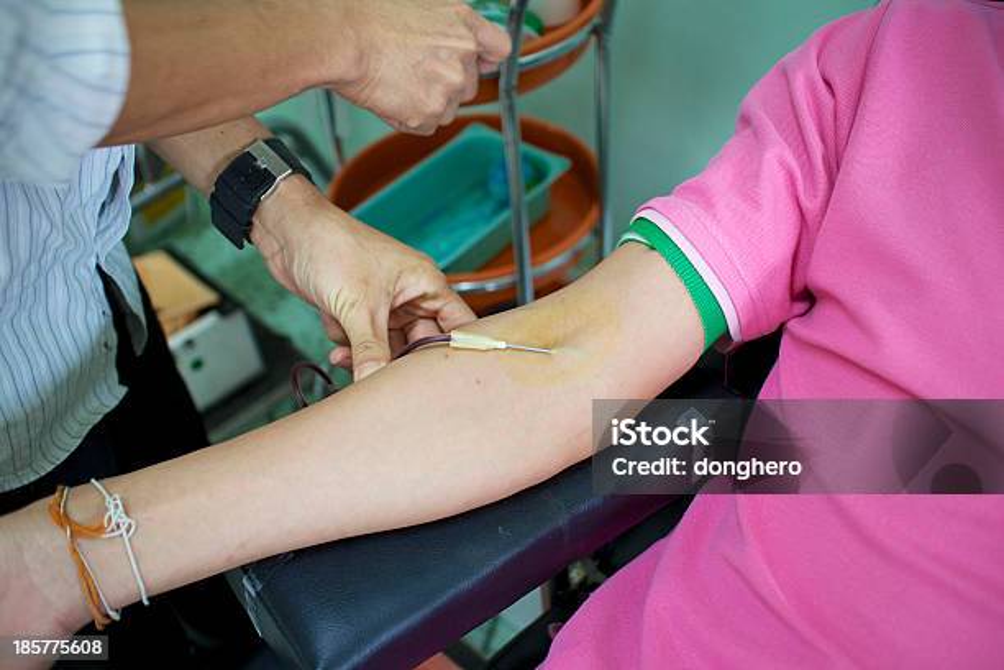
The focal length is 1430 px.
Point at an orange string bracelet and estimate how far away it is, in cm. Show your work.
Location: (77, 557)
Endpoints: (58, 488), (104, 628)
Apparent size = √((104 − 58)² + (628 − 488)²) = 147 px
True size ≈ 7.6 cm
Depth = focal length × true size ÷ apparent size = 1430 × 7.6 ÷ 147 = 73.9 cm
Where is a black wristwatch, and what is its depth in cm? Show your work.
Location: (250, 186)
Endpoints: (219, 229), (282, 143)
Apparent size = √((282 − 219)² + (229 − 143)²) = 107 px
True size ≈ 6.5 cm
Depth = focal length × true size ÷ apparent size = 1430 × 6.5 ÷ 107 = 86.9 cm
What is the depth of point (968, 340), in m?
0.721
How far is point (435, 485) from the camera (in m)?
0.759
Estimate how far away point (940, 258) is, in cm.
73.2
